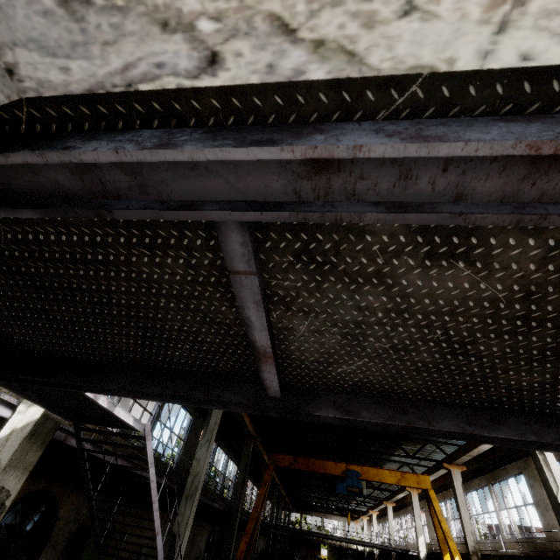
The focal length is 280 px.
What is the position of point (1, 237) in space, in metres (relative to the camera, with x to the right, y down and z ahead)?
(-1.46, -0.22, 1.47)

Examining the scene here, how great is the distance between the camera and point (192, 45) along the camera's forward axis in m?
0.67

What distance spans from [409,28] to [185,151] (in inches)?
24.0

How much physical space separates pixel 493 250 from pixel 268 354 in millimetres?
1296

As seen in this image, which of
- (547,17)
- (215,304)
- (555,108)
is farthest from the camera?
(215,304)

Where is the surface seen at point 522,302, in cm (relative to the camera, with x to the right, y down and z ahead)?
(110, 10, 127)

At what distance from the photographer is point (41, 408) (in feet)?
14.1

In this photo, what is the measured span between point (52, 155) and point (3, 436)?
5.30 meters

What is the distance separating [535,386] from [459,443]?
22.3m

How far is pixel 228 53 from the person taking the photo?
674 millimetres

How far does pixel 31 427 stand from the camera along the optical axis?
411 centimetres

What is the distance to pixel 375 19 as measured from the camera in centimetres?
60

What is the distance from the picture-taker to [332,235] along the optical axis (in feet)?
3.79

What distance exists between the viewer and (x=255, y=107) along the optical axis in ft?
2.79

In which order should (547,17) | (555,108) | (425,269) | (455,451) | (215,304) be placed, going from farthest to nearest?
(455,451)
(215,304)
(425,269)
(555,108)
(547,17)

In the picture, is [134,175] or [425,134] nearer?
[425,134]

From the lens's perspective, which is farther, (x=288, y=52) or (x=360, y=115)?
(x=360, y=115)

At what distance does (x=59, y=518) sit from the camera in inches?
315

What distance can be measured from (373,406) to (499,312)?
1.23 m

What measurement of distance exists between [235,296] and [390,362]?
3.69 feet

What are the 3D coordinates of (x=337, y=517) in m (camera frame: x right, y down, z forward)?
(11.09, 45.97, 54.19)

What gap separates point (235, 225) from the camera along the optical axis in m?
1.08
